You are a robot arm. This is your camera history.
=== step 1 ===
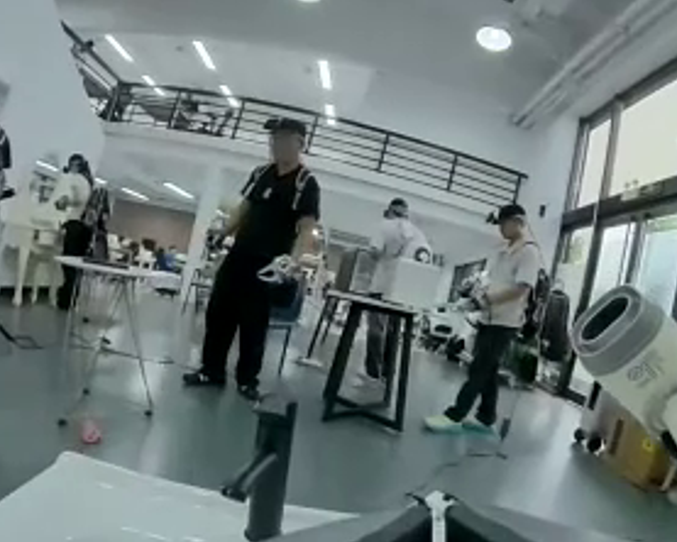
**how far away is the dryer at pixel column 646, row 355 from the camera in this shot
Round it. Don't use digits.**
Seventeen centimetres.

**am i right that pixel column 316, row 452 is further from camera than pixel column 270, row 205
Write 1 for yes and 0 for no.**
0

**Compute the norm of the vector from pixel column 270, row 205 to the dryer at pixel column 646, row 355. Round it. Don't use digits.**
Two hundred eighteen centimetres.

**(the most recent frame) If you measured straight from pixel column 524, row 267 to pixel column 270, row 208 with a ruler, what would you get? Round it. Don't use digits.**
One hundred fifty-six centimetres.

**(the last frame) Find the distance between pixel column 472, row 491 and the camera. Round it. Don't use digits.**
One hundred thirty-seven centimetres.

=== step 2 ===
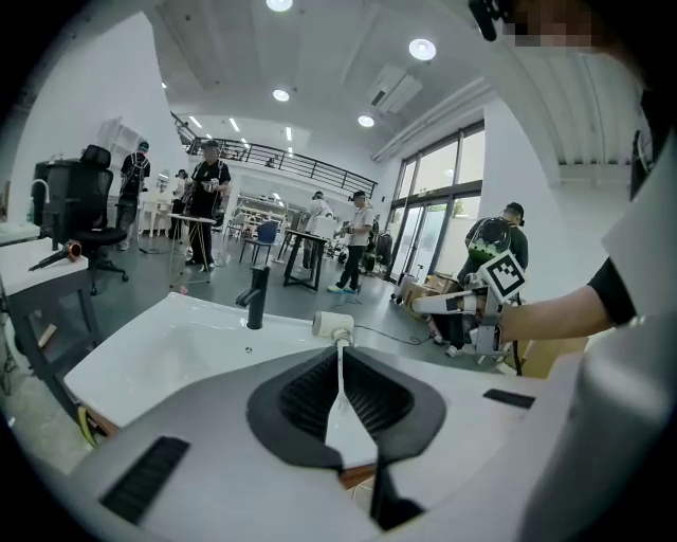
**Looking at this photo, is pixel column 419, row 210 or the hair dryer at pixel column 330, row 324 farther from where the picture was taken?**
Pixel column 419, row 210.

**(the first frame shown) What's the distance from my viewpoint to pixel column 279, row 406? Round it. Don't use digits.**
Thirty-eight centimetres.

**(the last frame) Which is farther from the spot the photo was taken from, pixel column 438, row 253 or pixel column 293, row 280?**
Pixel column 438, row 253.

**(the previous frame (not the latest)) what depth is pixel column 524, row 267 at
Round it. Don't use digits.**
Two hundred four centimetres.

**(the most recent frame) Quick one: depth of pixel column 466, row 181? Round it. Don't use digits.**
Two hundred fifty-eight centimetres.

